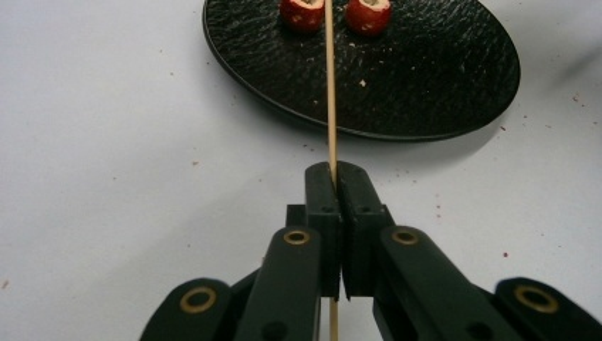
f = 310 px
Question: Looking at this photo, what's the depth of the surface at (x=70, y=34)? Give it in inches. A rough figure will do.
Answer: Roughly 8 inches from the viewpoint.

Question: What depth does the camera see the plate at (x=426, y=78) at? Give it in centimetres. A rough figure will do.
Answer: About 20 centimetres.

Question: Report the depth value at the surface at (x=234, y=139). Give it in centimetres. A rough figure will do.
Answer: I'd say 17 centimetres.

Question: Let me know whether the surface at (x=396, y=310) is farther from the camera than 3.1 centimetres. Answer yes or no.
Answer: yes

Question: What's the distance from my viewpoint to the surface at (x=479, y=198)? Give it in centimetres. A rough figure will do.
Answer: It's about 16 centimetres away.

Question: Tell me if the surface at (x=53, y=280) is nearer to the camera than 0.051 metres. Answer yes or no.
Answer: no

